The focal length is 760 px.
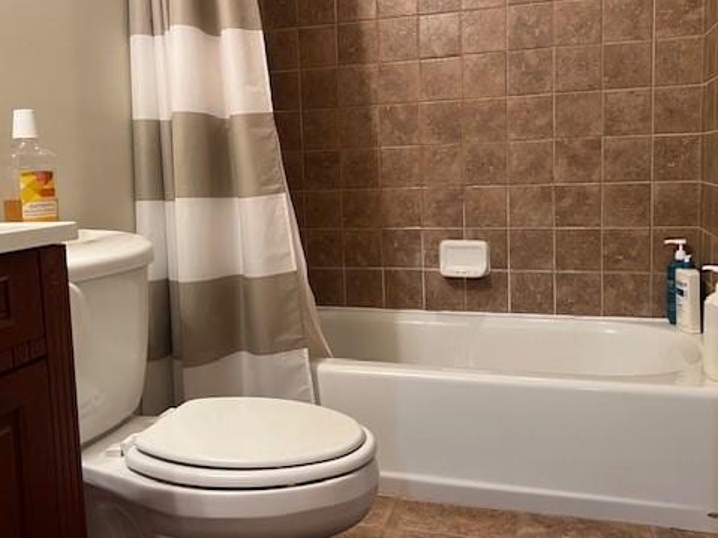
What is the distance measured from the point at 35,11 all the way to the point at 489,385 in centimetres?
142

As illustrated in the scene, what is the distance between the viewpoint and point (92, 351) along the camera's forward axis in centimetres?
137

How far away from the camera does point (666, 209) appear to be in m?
2.44

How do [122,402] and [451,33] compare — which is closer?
[122,402]

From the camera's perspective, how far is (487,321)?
2629 mm

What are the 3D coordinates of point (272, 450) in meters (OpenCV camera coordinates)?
(-0.15, 0.30, 1.28)

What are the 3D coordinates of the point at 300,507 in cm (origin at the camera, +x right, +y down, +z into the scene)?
(-9, 38, 124)

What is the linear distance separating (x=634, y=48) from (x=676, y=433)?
1.20 metres

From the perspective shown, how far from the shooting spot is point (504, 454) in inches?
79.7

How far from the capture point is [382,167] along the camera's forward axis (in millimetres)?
2689

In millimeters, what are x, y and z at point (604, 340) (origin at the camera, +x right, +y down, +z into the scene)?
(792, 231, 2494)

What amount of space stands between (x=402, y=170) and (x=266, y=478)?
162 cm

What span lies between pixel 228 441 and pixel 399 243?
4.89 feet

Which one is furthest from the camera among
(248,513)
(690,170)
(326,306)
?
(326,306)

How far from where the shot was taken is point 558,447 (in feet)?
6.51

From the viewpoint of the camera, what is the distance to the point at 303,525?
1262mm

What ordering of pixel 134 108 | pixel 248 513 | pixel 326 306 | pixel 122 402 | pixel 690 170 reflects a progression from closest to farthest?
1. pixel 248 513
2. pixel 122 402
3. pixel 134 108
4. pixel 690 170
5. pixel 326 306

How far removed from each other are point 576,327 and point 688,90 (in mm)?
820

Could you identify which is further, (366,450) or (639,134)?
(639,134)

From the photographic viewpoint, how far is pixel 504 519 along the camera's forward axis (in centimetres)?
201

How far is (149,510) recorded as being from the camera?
1301mm

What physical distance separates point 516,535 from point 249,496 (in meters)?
0.94

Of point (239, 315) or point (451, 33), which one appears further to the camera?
point (451, 33)
